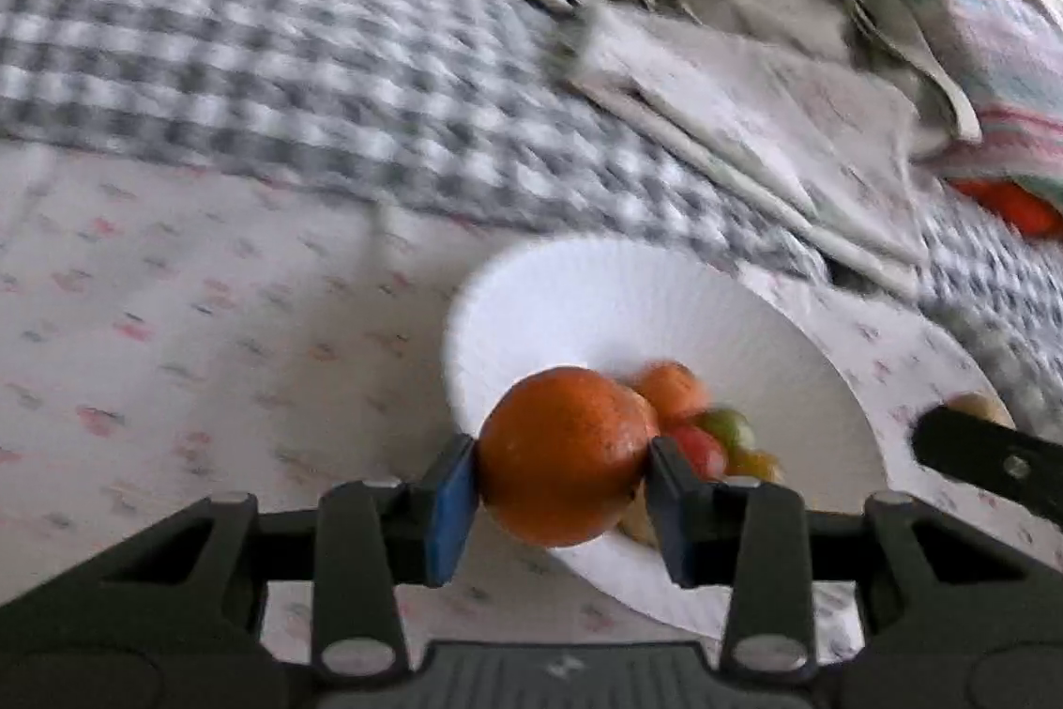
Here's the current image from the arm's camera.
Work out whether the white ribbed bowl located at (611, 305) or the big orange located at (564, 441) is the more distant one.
I'd go with the white ribbed bowl.

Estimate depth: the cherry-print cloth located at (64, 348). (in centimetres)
The depth is 23.0 cm.

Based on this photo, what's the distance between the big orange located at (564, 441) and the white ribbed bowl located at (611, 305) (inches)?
Just about 8.4 in.

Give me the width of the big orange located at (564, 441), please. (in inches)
Approximately 1.3 in.

